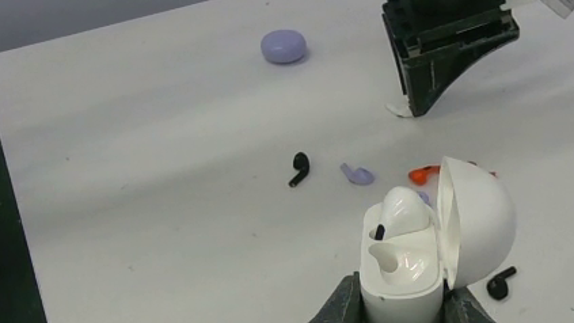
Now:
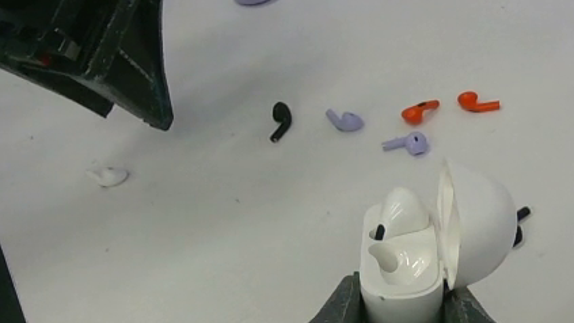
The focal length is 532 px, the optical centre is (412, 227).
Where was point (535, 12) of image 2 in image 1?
[532, 99]
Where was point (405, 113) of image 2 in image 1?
[411, 174]
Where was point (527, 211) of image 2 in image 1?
[513, 270]
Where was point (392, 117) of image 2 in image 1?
[400, 176]
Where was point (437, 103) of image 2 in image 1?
[441, 169]
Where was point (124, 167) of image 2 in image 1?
[152, 195]
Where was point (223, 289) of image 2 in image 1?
[235, 313]
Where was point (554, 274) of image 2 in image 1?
out of view
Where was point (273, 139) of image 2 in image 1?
[291, 184]
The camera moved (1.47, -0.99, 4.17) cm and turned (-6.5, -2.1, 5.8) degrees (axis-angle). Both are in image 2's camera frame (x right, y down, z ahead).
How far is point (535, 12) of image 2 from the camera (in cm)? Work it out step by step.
Same point in image 1: (532, 99)
Lens distortion: small
Corrected for the turn = (532, 99) rotated by (6.5, 2.1, -5.8) degrees = (540, 18)
Shift in y = 18 − 12 = 6 px, too small to triangulate
Depth by eye ≈ 47.3 cm
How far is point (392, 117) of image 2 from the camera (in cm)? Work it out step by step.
Same point in image 1: (400, 176)
Lens distortion: small
Corrected for the turn = (400, 176) rotated by (6.5, 2.1, -5.8) degrees = (411, 115)
Shift in x = 411 − 392 = 19 px
Pixels from centre = 411 − 412 = -1 px
Depth = (focal length × move right − pixels from centre × move ahead) ÷ shift = (532 × 1.47 − (-1) × 4.17) ÷ 19 = (782.04 − (-4.17)) ÷ 19 = 786.21 ÷ 19 = 41.4 cm
